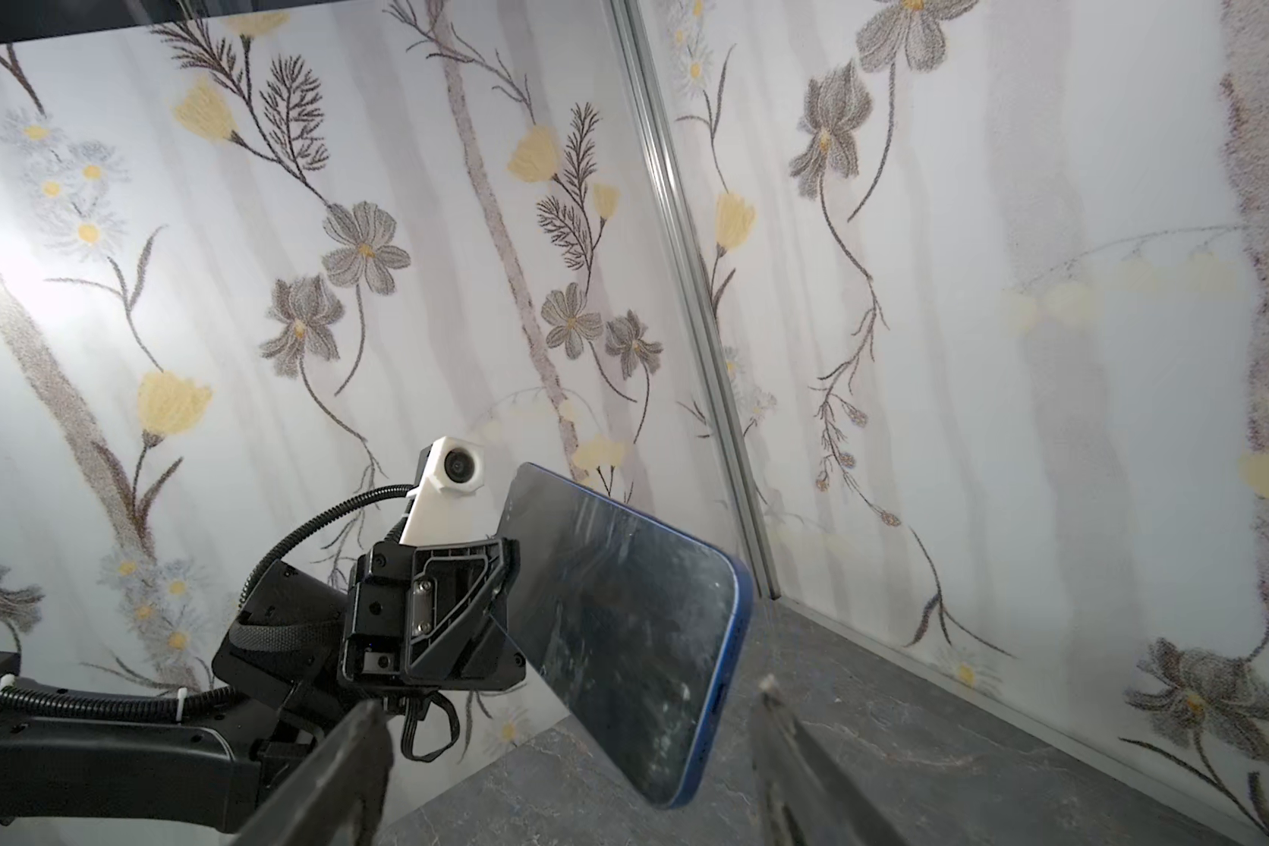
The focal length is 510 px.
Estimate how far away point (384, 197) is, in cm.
65.9
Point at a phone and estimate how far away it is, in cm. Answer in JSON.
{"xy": [628, 599], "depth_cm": 18.0}
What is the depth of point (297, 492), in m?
0.653
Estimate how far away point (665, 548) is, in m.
0.171
